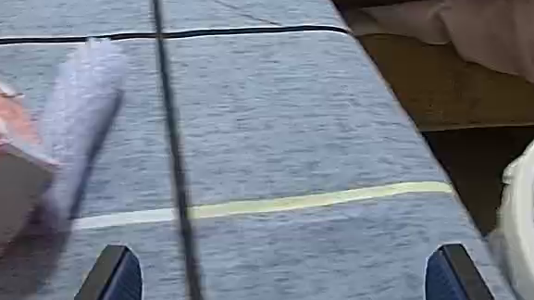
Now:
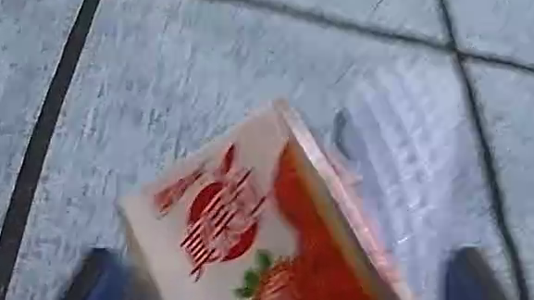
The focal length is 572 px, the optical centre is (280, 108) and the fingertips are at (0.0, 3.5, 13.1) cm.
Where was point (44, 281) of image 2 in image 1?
out of view
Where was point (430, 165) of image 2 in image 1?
[79, 91]
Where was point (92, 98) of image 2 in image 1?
out of view
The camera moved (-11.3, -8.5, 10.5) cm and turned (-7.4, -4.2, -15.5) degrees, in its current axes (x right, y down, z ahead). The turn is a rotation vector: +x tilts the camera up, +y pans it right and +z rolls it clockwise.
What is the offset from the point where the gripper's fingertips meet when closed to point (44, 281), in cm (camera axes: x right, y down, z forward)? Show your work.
In image 1: out of view, so can't triangulate
Depth by eye ≈ 13.8 cm
Right of the camera ≈ -6.3 cm
Down from the camera ≈ 4.6 cm
From the fingertips = (right, down, depth) - fingertips = (-6.3, 4.6, 13.8) - (0.0, 3.5, 13.1) = (-6.3, 1.1, 0.7) cm
Between the fingers? no
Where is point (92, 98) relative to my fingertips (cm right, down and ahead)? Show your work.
In image 1: out of view, so can't triangulate
Depth by eye ≈ 18.3 cm
Right of the camera ≈ -6.3 cm
Down from the camera ≈ -0.3 cm
From the fingertips = (right, down, depth) - fingertips = (-6.3, -0.3, 18.3) - (0.0, 3.5, 13.1) = (-6.3, -3.8, 5.2) cm
Between the fingers? no
